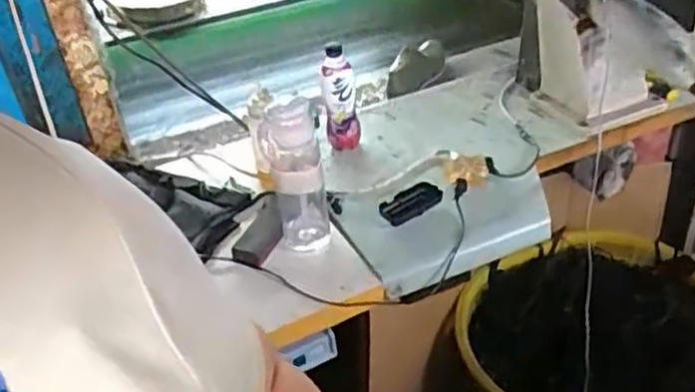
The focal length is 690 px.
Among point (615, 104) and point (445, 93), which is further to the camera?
point (445, 93)

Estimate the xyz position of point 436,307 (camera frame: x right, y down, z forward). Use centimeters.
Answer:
(22.5, 28.3, 174.9)

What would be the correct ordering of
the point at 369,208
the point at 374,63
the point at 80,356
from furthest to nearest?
the point at 374,63 > the point at 369,208 > the point at 80,356

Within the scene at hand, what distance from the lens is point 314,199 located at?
1220mm

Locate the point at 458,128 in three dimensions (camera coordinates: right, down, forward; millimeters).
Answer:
(242, -148, 1501)

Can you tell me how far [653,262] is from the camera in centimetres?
176.4

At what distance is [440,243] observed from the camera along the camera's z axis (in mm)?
1157

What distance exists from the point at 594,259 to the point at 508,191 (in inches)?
27.81

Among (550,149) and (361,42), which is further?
(361,42)

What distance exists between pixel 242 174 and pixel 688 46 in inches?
32.70

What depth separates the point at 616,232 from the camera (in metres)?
1.81

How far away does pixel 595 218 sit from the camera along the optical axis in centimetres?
184.0

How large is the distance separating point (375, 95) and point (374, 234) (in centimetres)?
72.2

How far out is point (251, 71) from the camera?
7.216 ft

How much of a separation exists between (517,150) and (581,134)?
0.13 meters

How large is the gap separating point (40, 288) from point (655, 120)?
4.786 feet

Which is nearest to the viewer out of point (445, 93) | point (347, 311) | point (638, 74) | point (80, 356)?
point (80, 356)

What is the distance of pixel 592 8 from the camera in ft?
4.39

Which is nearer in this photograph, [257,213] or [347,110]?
[257,213]

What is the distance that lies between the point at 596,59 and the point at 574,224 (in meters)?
0.61

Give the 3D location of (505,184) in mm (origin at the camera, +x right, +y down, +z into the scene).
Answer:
(287, -22, 1255)

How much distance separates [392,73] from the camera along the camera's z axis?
70.10 inches

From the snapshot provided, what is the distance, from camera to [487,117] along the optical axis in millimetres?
1520
